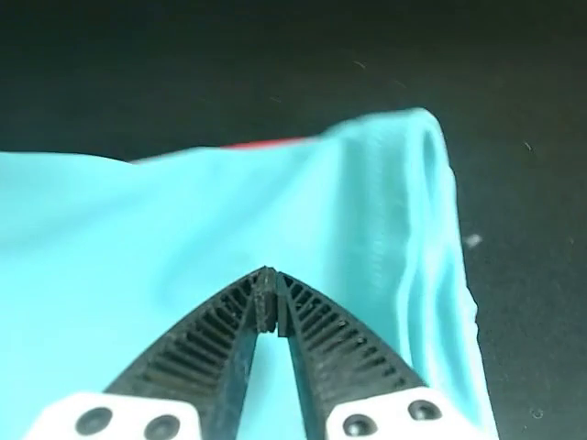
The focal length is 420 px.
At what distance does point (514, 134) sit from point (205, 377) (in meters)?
0.196

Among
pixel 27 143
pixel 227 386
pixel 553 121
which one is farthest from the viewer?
pixel 553 121

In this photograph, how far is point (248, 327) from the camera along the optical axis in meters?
0.108

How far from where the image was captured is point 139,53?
0.187 m

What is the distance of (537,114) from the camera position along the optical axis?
0.219m

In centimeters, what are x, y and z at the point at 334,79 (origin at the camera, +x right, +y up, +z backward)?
(2.1, 6.4, -19.8)

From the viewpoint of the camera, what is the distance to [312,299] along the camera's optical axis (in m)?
0.113

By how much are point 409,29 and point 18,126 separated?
18.6 centimetres

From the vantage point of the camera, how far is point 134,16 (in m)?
0.190

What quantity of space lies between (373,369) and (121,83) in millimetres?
159

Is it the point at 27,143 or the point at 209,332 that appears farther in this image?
the point at 27,143

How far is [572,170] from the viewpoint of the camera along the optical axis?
21.6 cm

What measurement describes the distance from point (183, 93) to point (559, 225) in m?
0.192

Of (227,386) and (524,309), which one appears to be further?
(524,309)

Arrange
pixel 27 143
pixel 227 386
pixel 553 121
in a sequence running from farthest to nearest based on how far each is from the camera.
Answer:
pixel 553 121, pixel 27 143, pixel 227 386

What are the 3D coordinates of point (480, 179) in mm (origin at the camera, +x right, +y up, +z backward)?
(93, 17, -203)

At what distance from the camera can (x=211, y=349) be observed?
0.311 feet

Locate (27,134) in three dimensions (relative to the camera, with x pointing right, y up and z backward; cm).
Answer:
(-10.7, 3.3, -17.0)

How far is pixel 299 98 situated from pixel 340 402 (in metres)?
0.143

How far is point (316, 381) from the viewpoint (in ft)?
0.284

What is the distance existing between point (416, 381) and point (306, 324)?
0.029 meters

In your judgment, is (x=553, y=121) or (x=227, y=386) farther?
(x=553, y=121)

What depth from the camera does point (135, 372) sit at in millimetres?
87
